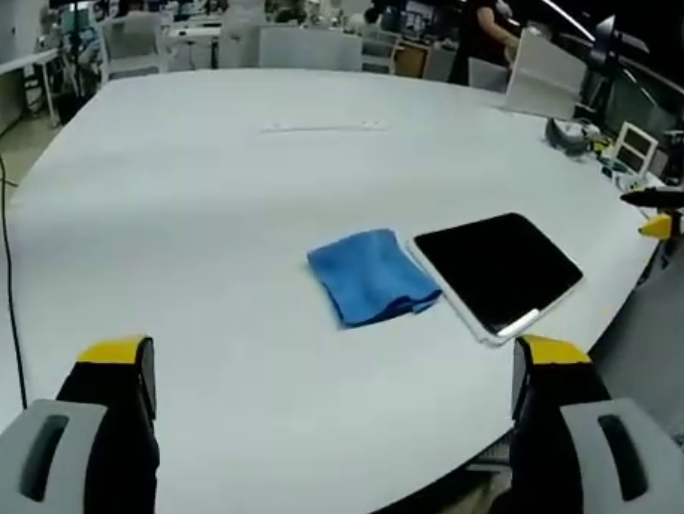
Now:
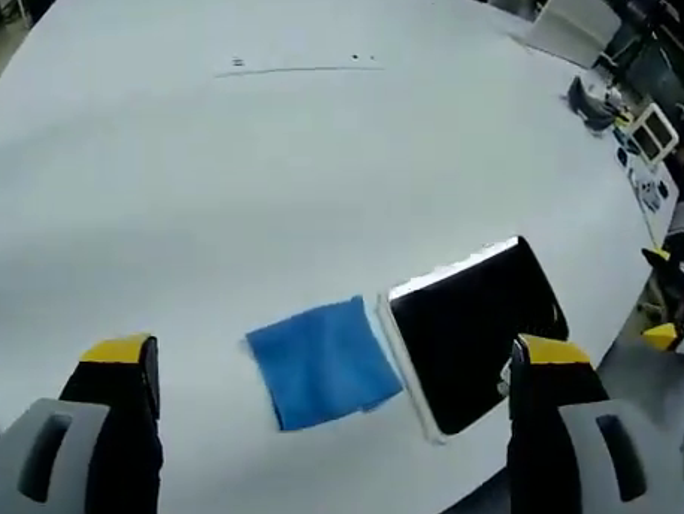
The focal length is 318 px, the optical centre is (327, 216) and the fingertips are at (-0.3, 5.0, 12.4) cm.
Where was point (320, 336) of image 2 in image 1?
[366, 251]
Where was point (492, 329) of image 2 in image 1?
[511, 263]
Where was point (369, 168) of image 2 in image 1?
[386, 177]
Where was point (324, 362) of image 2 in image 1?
[373, 270]
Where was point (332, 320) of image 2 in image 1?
[374, 245]
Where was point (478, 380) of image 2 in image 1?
[509, 295]
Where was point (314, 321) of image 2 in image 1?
[359, 241]
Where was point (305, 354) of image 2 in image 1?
[356, 263]
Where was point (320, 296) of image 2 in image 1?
[362, 234]
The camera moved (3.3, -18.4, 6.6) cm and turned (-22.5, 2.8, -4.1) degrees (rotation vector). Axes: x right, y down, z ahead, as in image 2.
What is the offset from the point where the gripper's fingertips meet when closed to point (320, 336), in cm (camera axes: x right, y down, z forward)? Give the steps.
Match in image 1: (366, 251)
Lens distortion: small
Corrected for the turn = (366, 251) rotated by (22.5, -2.8, 4.1) degrees = (353, 126)
Disparity in y = 126 - 336 = -210 px
Pixels from centre = 126 - 216 = -90 px
Depth = (focal length × move down - pixels from centre × move ahead) / disparity = (318 × (-18.4) - (-90) × 6.6) / (-210) = (-5851.2 - (-594)) / (-210) = -5257.2 / (-210) = 25.0 cm
Right of the camera ≈ -0.6 cm
Down from the camera ≈ 10.0 cm
Offset = (right, down, depth) - fingertips = (-0.6, 10.0, 25.0) - (-0.3, 5.0, 12.4) = (-0.3, 5.0, 12.6) cm
Would the fingertips close on that exact spot? no
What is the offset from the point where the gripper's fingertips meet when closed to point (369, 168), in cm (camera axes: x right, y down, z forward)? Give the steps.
Match in image 1: (386, 177)
Lens distortion: small
Corrected for the turn = (386, 177) rotated by (22.5, -2.8, 4.1) degrees = (385, 42)
Disparity in y = 42 - 168 = -126 px
Pixels from centre = 42 - 216 = -174 px
Depth = (focal length × move down - pixels from centre × move ahead) / disparity = (318 × (-18.4) - (-174) × 6.6) / (-126) = (-5851.2 - (-1148.4)) / (-126) = -4702.8 / (-126) = 37.3 cm
Right of the camera ≈ 5.1 cm
Down from the camera ≈ -5.7 cm
Offset = (right, down, depth) - fingertips = (5.1, -5.7, 37.3) - (-0.3, 5.0, 12.4) = (5.4, -10.7, 24.9) cm
Would the fingertips close on that exact spot? no
